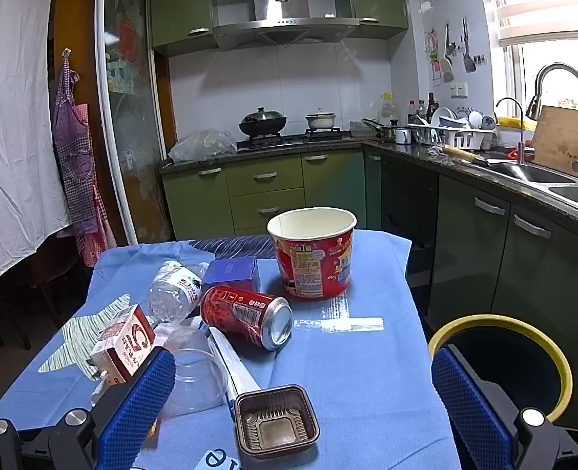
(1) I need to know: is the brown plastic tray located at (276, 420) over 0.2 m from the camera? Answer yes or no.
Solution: Yes
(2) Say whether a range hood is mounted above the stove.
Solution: Yes, a range hood is mounted above the stove.
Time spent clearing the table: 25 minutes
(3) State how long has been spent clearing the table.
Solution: 25 minutes have been spent clearing the table.
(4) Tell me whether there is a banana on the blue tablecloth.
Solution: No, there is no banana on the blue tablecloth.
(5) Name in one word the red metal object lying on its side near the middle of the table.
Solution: Can
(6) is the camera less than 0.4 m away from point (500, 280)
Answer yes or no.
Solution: No
